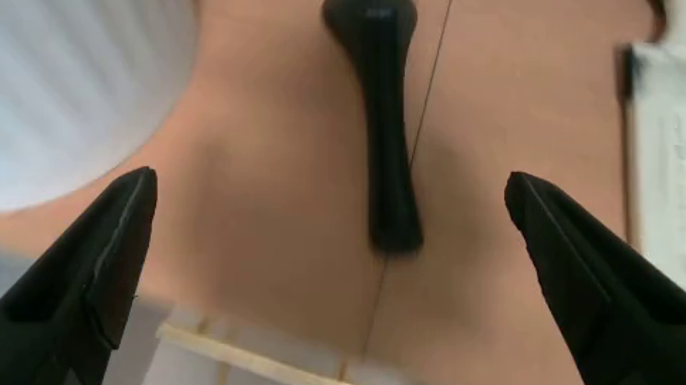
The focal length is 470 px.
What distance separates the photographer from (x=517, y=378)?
0.597 feet

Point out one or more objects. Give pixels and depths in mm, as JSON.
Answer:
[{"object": "black utensil", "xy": [374, 110], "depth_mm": 223}]

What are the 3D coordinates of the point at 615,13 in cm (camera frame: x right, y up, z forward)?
(14.9, 9.8, 26.7)

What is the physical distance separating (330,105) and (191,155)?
0.235ft

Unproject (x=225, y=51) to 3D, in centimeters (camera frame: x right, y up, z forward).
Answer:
(-6.2, 7.4, 23.9)

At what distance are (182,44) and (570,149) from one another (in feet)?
0.627

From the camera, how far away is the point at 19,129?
159mm

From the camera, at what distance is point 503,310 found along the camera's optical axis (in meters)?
0.192

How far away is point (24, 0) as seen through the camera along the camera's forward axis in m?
0.137

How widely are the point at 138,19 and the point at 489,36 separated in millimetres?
179

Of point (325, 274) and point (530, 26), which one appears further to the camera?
point (530, 26)

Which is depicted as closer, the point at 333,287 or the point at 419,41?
the point at 333,287

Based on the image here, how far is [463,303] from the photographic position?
0.192m

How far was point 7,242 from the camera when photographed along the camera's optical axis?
188mm

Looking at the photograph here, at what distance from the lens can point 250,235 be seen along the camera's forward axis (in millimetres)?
197

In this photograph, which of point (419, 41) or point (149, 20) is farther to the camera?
point (419, 41)

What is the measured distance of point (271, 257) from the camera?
7.63 inches

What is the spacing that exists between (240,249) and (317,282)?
35mm
